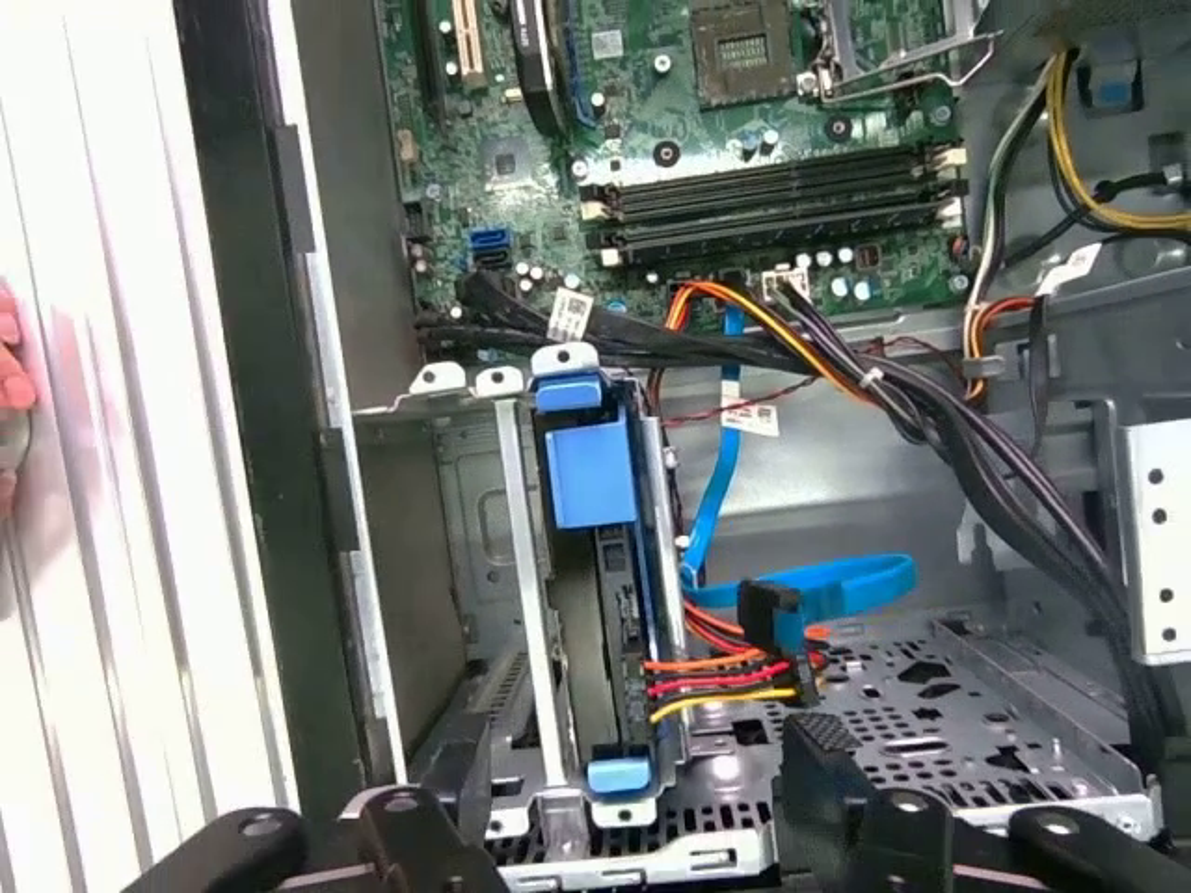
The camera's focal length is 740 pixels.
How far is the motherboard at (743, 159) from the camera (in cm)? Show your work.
Physical span ≈ 24.0 cm
Opposite edges: (399, 159), (963, 159)
Apparent span = 963 - 399 = 564 px
Distance from the camera = focal length × physical span / apparent span = 740 × 24.0 / 564 = 31.5 cm
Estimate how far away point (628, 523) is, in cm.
19.8
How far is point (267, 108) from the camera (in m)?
0.179
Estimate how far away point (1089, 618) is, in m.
0.220
